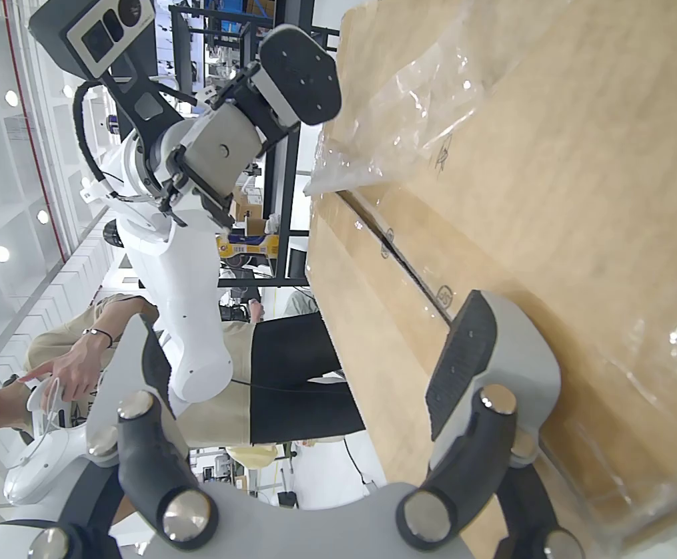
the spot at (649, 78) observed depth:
6.6 cm
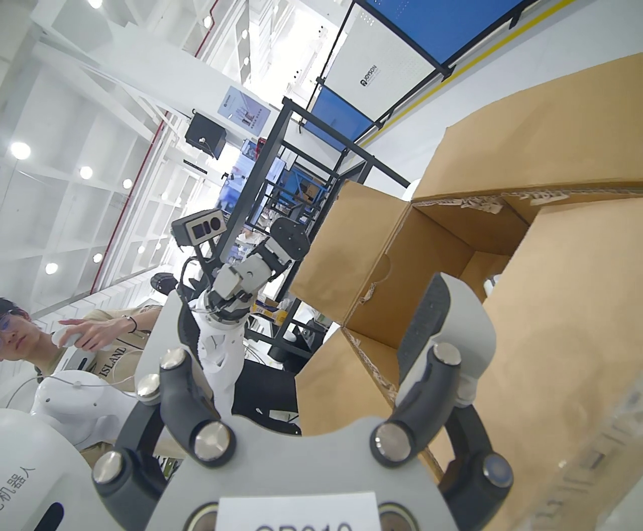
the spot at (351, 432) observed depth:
6.1 cm
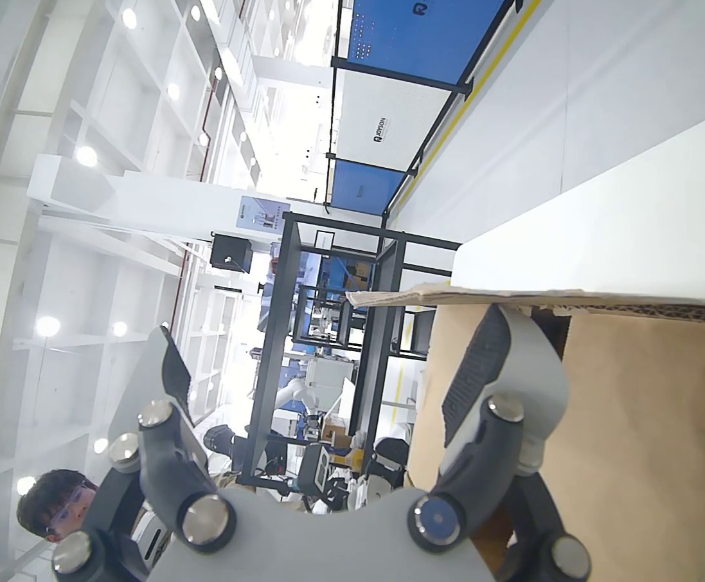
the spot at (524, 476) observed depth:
7.6 cm
